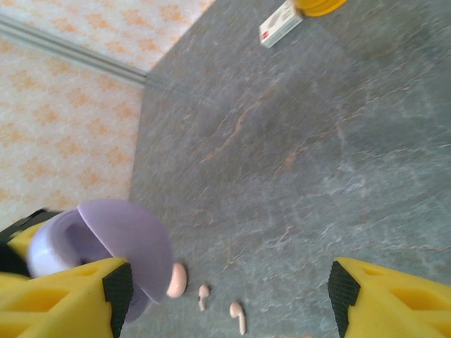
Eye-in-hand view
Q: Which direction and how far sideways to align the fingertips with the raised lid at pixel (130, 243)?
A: Probably 0.037 metres to the left.
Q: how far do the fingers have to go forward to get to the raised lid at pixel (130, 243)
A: It's 0.010 metres.
